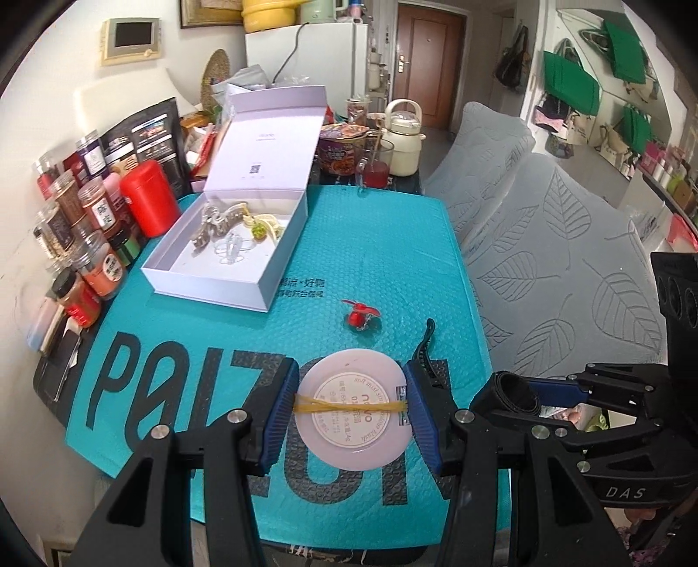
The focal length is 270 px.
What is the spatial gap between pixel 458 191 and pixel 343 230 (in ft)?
1.64

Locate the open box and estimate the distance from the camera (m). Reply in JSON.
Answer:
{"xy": [227, 257], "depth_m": 0.406}

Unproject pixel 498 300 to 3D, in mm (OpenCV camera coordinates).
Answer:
(279, 10, 439)

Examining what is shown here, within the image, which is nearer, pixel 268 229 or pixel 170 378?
pixel 170 378

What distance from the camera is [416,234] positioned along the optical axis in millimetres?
455

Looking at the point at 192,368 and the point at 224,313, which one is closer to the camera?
the point at 192,368

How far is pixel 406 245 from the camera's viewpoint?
43.9 centimetres

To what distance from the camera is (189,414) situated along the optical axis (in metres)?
0.26

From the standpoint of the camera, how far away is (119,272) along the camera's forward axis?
366 mm

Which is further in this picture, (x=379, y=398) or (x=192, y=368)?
(x=192, y=368)

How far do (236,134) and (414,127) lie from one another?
1.313ft

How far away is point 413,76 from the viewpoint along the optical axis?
272.3cm

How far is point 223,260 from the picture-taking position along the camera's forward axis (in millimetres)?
416

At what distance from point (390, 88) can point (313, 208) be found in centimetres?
360.6

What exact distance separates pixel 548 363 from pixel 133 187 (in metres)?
0.79

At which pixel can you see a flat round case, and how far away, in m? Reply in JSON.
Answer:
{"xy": [356, 415], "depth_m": 0.103}

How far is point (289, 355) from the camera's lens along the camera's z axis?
31.7 centimetres

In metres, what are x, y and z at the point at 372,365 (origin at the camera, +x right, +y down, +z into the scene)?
(0.011, 0.031, 0.114)

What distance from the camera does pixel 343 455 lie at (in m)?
0.10
